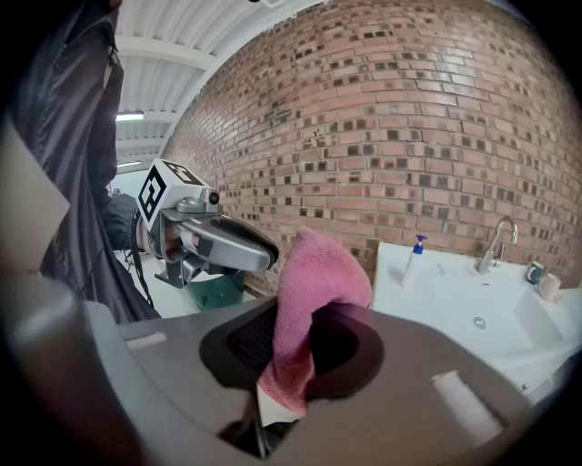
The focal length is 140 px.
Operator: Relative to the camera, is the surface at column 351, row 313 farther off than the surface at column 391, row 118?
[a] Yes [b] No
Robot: [b]
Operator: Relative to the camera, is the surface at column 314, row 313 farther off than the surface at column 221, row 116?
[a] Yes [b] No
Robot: [b]
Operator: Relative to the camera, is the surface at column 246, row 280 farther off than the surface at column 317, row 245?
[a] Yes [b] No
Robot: [a]
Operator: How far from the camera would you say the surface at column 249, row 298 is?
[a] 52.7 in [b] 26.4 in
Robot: [a]
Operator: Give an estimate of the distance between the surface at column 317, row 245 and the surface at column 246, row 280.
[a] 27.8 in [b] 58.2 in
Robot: [b]
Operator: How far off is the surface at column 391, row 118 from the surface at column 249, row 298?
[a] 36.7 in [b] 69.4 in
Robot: [b]
